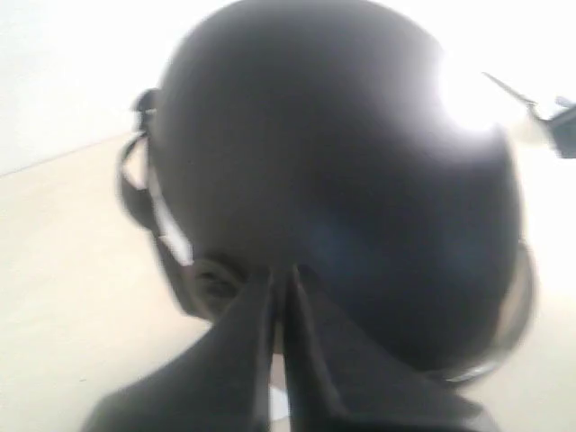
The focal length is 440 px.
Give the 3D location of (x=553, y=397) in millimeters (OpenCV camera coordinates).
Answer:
(302, 227, 503)

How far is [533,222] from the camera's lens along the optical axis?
0.67 m

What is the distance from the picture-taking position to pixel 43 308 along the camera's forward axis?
21.11 inches

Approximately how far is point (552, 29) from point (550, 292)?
0.76m

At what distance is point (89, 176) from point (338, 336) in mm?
662

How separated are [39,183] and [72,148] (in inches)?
2.93

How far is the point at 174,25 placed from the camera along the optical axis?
25.27 inches

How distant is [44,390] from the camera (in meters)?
0.48

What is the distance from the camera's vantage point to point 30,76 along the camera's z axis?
57.7cm

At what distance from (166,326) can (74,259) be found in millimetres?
159

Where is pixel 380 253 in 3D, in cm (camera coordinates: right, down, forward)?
(4.2, 2.6, 19.8)

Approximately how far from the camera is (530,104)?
0.83 metres

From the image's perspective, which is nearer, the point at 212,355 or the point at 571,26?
the point at 212,355

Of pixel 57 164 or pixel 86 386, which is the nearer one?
pixel 86 386

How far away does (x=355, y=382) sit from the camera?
0.07 metres

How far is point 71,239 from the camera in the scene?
0.60 metres

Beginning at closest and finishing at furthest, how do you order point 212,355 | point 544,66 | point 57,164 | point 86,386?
point 212,355
point 86,386
point 57,164
point 544,66

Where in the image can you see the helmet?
(343, 162)
